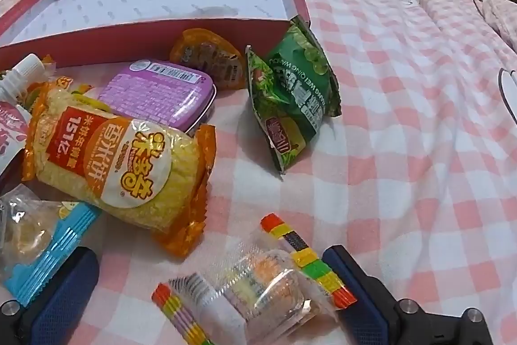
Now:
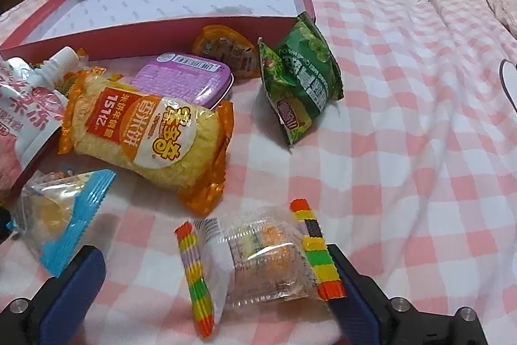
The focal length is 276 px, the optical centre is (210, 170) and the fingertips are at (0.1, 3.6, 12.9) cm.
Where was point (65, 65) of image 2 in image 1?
[29, 75]
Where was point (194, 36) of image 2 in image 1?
[172, 41]
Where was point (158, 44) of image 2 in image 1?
[132, 49]
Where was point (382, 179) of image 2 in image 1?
[381, 211]
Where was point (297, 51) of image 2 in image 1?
[291, 62]
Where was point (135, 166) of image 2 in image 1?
[103, 204]
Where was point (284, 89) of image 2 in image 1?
[275, 107]
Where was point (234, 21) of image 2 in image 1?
[218, 24]
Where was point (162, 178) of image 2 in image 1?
[133, 218]
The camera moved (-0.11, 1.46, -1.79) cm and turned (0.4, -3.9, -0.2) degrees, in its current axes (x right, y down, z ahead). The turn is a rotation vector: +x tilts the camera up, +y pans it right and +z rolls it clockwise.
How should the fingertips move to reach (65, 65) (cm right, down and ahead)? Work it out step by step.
Same point in image 1: (29, 75)
Lens distortion: noticeable, but triangulation still works here
Without the rotation = (29, 75) rotated by (-0.4, 3.9, 0.2) degrees = (55, 80)
Shift in y = 80 - 65 = 15 px
Pixels from centre = 80 - 170 = -90 px
Depth = (focal length × move down - pixels from centre × move ahead) / shift = (276 × 1.46 - (-90) × (-1.79)) / 15 = (402.96 - 161.1) / 15 = 241.86 / 15 = 16.1 cm
Right of the camera ≈ -10.0 cm
Down from the camera ≈ -7.3 cm
Offset = (right, down, depth) - fingertips = (-10.0, -7.3, 16.1) - (0.1, 3.6, 12.9) = (-10.1, -10.9, 3.2) cm
Between the fingers? no
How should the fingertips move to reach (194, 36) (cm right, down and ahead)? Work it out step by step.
Same point in image 1: (172, 41)
Lens distortion: too large to triangulate
Estimated depth ≈ 17.0 cm
Right of the camera ≈ -1.1 cm
Down from the camera ≈ -9.0 cm
Offset = (right, down, depth) - fingertips = (-1.1, -9.0, 17.0) - (0.1, 3.6, 12.9) = (-1.2, -12.6, 4.1) cm
Between the fingers? no
